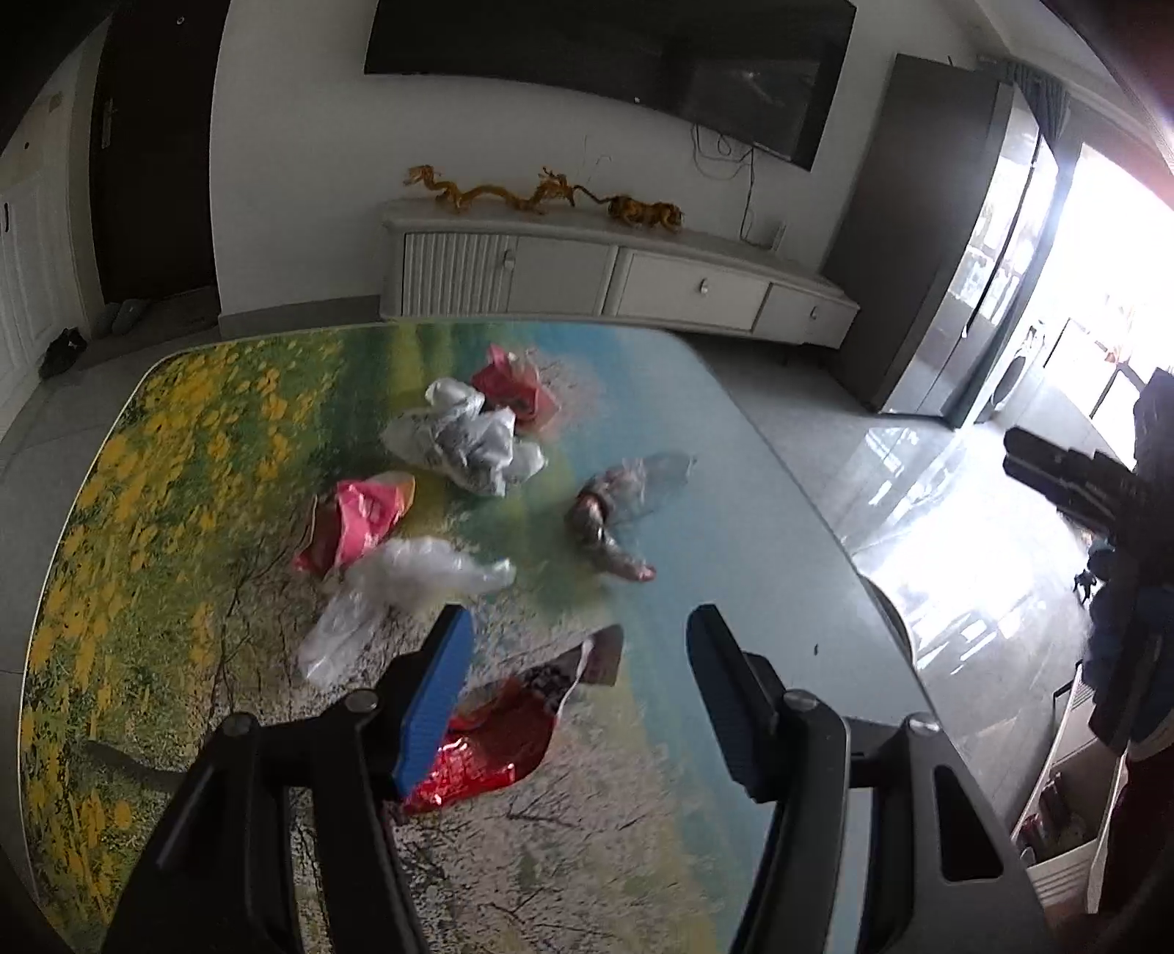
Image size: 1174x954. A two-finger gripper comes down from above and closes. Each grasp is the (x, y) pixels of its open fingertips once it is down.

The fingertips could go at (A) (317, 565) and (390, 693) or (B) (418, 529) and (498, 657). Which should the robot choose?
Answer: B

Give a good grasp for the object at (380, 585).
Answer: [[326, 596], [380, 652]]

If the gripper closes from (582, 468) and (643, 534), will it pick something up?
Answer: Yes

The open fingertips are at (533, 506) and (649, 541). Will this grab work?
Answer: Yes

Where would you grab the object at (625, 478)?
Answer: [[547, 484], [644, 549]]

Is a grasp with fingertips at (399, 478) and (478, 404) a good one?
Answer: Yes

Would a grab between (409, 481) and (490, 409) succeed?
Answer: Yes

